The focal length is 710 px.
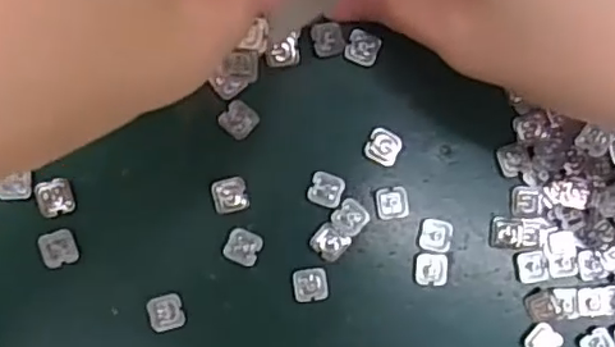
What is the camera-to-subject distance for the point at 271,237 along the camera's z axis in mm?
223

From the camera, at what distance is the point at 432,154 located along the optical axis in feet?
0.756

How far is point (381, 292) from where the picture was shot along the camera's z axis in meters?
0.226

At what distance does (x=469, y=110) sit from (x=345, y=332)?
0.082m

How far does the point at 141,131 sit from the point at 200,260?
0.044 metres

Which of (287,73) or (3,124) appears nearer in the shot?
(3,124)

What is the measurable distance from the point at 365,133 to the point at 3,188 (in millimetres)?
111

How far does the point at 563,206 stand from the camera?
0.229 m

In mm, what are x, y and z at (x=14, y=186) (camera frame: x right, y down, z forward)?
(-87, 4, 216)

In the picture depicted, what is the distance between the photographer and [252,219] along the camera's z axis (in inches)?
8.79

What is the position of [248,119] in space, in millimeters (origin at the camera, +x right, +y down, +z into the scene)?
(-18, -17, 224)

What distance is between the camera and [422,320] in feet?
0.743

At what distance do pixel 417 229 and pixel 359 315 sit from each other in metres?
0.033

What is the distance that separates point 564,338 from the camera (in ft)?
0.757

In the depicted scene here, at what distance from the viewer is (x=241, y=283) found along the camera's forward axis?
222mm

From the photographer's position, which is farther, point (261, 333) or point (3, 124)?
point (261, 333)

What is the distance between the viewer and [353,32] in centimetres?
22.7

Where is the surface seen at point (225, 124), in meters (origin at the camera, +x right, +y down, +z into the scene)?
(-0.025, -0.015, 0.223)

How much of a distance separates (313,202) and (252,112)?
3.4 centimetres

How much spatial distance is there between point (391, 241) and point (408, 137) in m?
0.034
